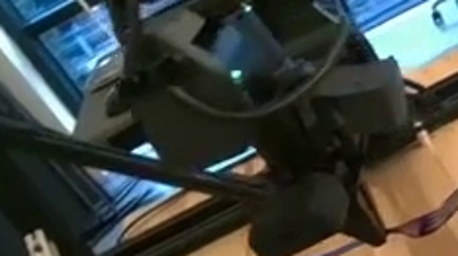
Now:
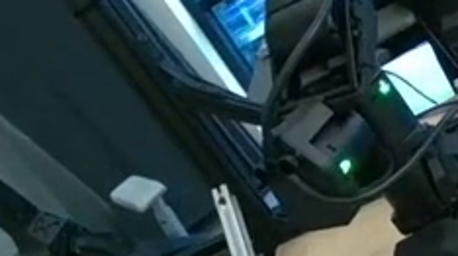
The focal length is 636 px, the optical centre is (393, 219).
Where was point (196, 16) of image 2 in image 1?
[21, 45]
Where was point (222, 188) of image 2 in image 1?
[37, 234]
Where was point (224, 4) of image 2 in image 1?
[56, 32]
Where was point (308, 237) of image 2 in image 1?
out of view
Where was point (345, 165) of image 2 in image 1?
moved
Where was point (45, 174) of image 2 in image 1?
out of view
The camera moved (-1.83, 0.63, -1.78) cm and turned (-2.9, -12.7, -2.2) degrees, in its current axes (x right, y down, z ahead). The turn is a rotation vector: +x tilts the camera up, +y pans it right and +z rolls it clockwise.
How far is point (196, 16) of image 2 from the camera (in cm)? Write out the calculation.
Match in image 1: (21, 45)
Lens distortion: too large to triangulate
Depth ≈ 372.7 cm
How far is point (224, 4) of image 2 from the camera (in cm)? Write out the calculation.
Match in image 1: (56, 32)
Lens distortion: small
Corrected for the turn = (56, 32) rotated by (2.9, 12.7, 2.2) degrees = (223, 4)
Disparity in x = 223 - 224 = -1 px, too small to triangulate
Depth ≈ 372.9 cm
